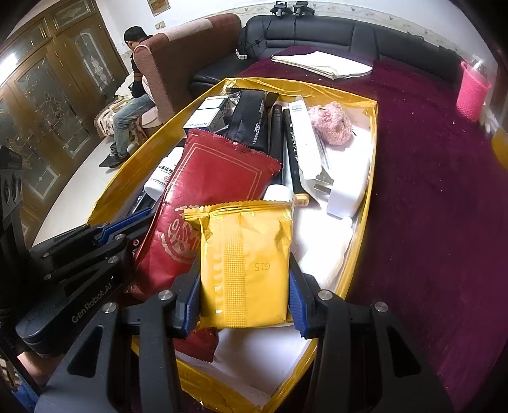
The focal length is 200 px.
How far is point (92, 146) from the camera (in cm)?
202.9
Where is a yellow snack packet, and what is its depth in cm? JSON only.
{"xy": [246, 238], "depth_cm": 10.4}
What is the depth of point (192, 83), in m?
1.068
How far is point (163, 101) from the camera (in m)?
1.071
